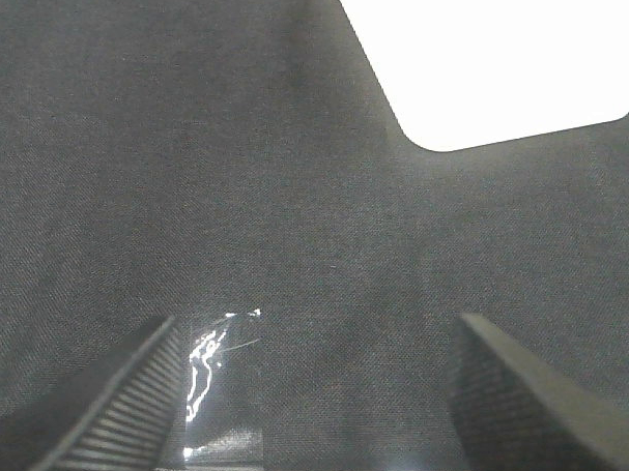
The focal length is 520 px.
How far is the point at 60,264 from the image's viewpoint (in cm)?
37.0

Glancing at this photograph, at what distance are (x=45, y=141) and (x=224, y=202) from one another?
16.1 cm

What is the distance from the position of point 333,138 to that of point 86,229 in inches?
8.19

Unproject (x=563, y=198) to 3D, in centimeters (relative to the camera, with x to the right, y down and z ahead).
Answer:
(19.9, -3.0, 41.8)

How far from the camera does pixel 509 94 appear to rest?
15.31 inches

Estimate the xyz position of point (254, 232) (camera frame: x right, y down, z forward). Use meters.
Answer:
(-0.045, -0.002, 0.390)

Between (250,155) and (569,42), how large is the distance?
9.77 inches

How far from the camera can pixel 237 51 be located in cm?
49.4

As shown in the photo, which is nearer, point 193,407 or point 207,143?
point 193,407

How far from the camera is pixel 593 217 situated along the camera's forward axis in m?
0.410

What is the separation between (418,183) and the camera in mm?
420

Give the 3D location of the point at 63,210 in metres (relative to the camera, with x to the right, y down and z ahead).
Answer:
(-0.189, -0.019, 0.393)

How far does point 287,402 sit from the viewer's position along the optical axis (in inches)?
12.98

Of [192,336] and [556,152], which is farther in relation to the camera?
[556,152]

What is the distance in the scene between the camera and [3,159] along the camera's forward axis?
415 mm

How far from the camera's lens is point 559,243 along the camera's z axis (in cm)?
39.6

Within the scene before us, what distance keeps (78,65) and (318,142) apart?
0.236 meters

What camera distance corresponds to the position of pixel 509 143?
0.446 meters

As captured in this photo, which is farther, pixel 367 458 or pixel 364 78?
pixel 364 78

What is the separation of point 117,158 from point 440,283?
0.272 m

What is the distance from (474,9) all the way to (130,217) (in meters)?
0.278
